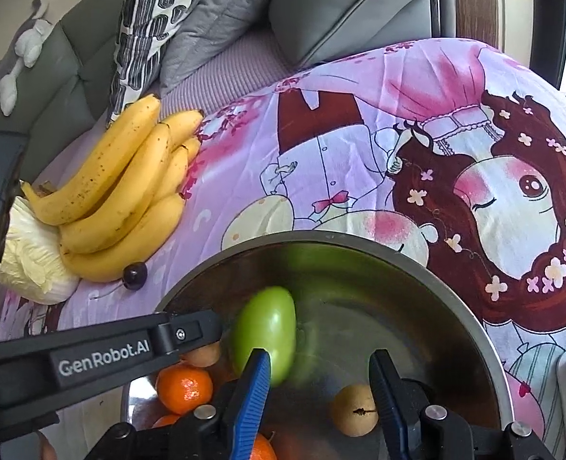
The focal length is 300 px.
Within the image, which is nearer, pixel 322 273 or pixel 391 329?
pixel 391 329

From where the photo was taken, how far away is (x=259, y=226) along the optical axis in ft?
0.702

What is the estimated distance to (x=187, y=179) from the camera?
11.90 inches

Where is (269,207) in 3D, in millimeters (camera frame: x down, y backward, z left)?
(-17, -222, 11)

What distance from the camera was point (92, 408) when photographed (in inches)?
8.06

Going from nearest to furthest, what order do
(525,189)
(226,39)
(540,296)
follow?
(540,296), (525,189), (226,39)

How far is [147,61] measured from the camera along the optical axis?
438mm

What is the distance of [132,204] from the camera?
23.8cm

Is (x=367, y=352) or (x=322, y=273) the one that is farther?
(x=322, y=273)

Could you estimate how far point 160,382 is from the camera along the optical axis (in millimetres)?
154

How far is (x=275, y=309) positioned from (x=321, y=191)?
9.4cm

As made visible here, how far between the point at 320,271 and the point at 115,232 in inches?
7.63

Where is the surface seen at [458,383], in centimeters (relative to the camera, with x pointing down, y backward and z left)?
(7.0, -10.6, -8.2)

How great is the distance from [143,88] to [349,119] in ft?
1.495

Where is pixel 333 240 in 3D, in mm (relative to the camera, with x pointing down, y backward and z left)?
(5, -153, -27)

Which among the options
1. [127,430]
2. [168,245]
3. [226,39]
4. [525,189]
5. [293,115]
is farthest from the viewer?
[226,39]

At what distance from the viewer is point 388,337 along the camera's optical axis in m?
0.141

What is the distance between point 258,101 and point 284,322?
0.893 feet

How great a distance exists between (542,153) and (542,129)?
0.033 m

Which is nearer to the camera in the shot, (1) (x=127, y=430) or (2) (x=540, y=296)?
(1) (x=127, y=430)

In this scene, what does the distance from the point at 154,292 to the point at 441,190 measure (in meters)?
0.234

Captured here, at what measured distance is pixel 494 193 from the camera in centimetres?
15.2

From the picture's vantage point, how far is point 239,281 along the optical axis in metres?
0.182
